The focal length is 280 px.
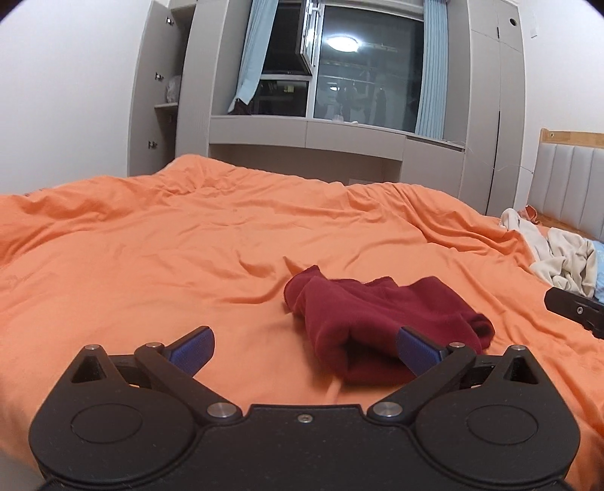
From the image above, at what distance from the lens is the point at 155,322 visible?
0.766ft

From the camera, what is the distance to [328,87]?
233.6cm

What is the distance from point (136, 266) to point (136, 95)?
70.89 inches

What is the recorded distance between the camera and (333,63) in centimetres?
224.5

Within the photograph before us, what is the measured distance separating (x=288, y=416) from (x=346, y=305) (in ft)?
0.618

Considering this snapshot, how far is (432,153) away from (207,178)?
146.8 centimetres

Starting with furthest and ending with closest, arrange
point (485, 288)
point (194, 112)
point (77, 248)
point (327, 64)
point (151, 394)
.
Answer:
1. point (327, 64)
2. point (194, 112)
3. point (485, 288)
4. point (77, 248)
5. point (151, 394)

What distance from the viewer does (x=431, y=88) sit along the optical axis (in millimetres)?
1913

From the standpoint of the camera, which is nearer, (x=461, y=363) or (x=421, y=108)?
(x=461, y=363)

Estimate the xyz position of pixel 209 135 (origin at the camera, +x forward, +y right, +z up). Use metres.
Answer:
(1.780, -0.691, 0.891)

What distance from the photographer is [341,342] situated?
0.219 m

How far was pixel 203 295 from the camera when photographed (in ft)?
1.367

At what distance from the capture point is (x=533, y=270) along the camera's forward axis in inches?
24.98

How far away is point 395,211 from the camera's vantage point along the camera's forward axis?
0.972 metres

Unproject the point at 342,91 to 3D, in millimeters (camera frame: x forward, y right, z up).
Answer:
(2352, 339, 1636)

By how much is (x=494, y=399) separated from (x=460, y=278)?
629 mm

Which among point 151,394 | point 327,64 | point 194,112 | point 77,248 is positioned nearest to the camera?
point 151,394

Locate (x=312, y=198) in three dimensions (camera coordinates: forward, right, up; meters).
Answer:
(1.039, 0.022, 0.237)

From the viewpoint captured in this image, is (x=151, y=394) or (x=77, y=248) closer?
(x=151, y=394)

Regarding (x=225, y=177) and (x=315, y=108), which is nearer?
(x=225, y=177)

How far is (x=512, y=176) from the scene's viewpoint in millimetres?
1696

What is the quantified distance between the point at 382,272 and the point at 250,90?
1.960 meters

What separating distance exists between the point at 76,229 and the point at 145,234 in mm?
196
